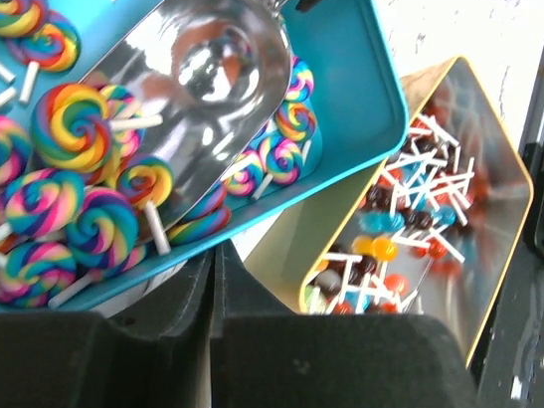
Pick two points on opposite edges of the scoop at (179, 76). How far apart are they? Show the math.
Actual size ≈ 6.1 cm
Opposite edges: (132, 30), (247, 144)
Apparent size = √((247 − 132)² + (144 − 30)²) = 162 px
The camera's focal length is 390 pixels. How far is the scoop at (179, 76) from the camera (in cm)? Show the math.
Depth = focal length × actual size ÷ apparent size = 390 × 6.1 ÷ 162 = 14.7 cm
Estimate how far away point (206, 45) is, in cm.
14.9
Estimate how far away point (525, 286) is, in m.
0.344
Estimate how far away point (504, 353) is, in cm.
31.8
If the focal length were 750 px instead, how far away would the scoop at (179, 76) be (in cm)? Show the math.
Depth = focal length × actual size ÷ apparent size = 750 × 6.1 ÷ 162 = 28.2 cm
